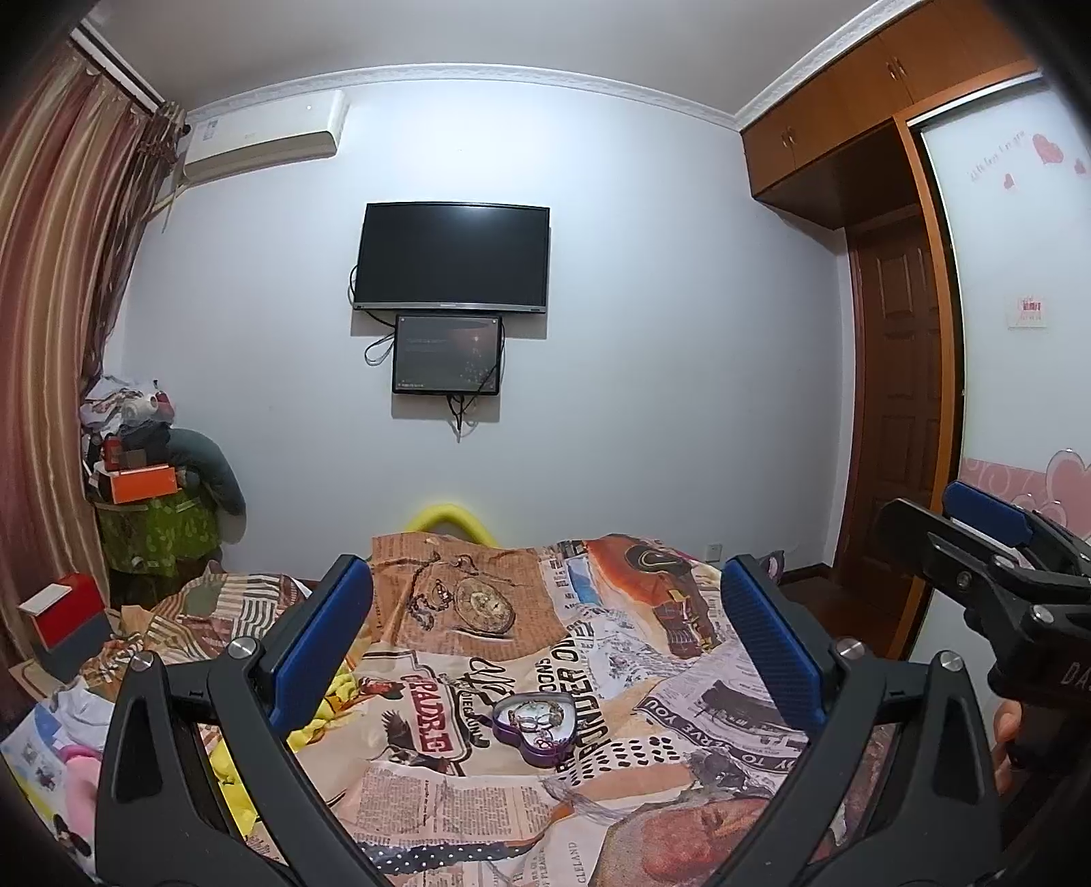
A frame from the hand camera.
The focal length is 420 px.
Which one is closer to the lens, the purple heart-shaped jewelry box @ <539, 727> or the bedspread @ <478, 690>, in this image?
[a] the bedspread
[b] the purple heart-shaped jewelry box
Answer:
[b]
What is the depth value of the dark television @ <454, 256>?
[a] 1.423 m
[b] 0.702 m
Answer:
[a]
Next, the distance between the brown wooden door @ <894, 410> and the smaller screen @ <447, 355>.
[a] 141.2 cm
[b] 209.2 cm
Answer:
[b]
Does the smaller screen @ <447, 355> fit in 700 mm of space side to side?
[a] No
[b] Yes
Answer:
[b]
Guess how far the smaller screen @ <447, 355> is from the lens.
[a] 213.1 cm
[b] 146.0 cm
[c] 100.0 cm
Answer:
[b]
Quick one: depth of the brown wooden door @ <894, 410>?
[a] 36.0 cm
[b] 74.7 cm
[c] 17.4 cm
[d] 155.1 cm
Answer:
[d]
